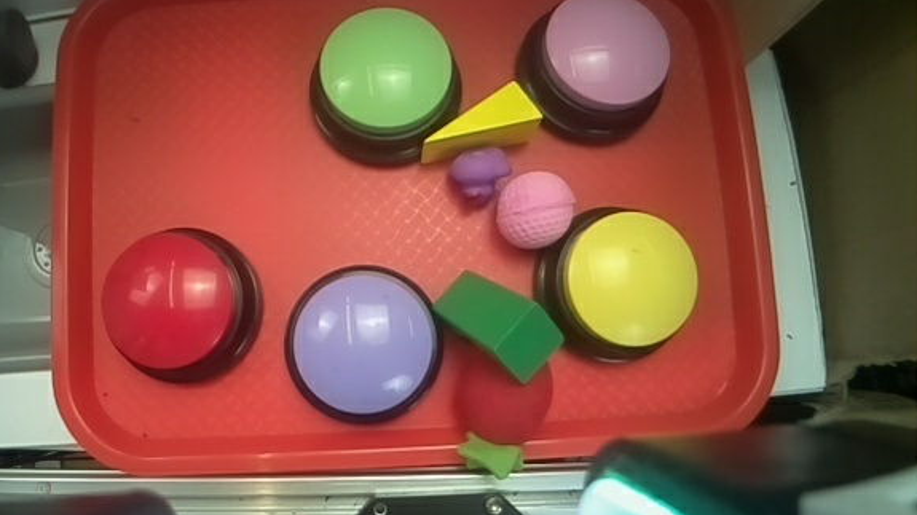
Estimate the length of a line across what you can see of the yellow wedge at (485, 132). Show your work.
Actual size ≈ 5.4 cm
Endpoints: (447, 159), (531, 102)
Size in the image = √((531 - 447)² + (159 - 102)²) = 102 px
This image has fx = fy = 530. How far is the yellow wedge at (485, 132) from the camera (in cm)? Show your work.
Distance from the camera = focal length · actual size / size in the image = 530 · 5.4 / 102 = 28.1 cm
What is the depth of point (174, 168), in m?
0.30
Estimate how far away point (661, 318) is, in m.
0.27
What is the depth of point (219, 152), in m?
0.30
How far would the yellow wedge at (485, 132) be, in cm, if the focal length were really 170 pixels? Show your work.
Distance from the camera = focal length · actual size / size in the image = 170 · 5.4 / 102 = 9.0 cm
